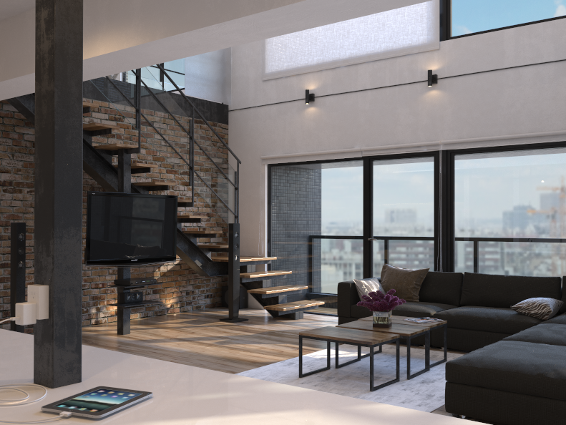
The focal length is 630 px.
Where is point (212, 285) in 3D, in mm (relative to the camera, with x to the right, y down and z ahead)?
(-1012, 1037, 9025)

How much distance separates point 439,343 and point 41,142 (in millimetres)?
4908

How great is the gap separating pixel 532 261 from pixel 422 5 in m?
3.20

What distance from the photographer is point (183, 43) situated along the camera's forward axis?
143 inches

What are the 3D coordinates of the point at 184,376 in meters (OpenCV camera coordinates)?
(-0.30, 0.51, 1.96)

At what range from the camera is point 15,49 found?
176 inches

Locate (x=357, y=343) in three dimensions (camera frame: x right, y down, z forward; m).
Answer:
(0.53, 0.94, 4.55)

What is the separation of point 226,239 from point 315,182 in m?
1.70

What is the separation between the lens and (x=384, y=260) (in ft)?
25.7

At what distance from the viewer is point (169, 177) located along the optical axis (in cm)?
839

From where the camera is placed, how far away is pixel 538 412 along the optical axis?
3.56 m

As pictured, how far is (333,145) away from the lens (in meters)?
8.23

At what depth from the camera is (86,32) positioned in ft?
13.0

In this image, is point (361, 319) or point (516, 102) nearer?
point (361, 319)

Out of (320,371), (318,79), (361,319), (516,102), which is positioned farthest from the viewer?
(318,79)

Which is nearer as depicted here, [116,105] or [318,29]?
[116,105]

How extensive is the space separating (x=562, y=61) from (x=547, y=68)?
16 centimetres

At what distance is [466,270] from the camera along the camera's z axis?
7212 mm

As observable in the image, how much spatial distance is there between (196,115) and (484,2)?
3952mm

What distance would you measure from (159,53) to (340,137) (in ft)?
15.0

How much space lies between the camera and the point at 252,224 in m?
9.03

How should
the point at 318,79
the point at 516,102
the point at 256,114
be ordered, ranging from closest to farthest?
the point at 516,102 → the point at 318,79 → the point at 256,114

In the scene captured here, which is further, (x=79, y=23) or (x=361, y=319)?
(x=361, y=319)
